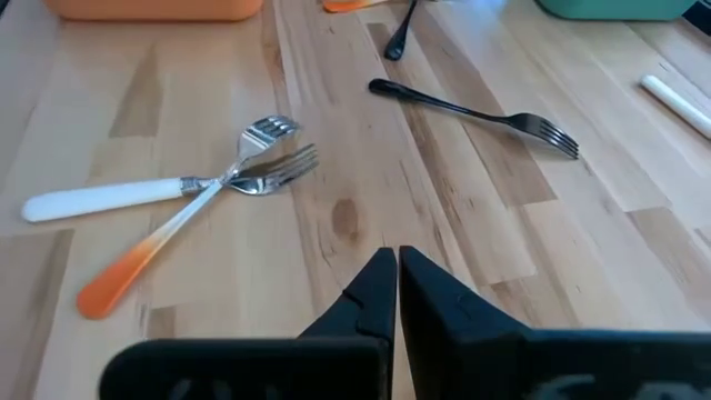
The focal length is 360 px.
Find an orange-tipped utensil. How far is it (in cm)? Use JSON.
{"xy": [100, 296], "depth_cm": 18.4}
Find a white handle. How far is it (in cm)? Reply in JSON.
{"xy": [68, 203], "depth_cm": 20.8}
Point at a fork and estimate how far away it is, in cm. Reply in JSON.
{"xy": [527, 122], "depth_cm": 28.3}
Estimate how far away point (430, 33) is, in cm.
36.3
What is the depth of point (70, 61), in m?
0.28
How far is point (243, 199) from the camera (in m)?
0.23
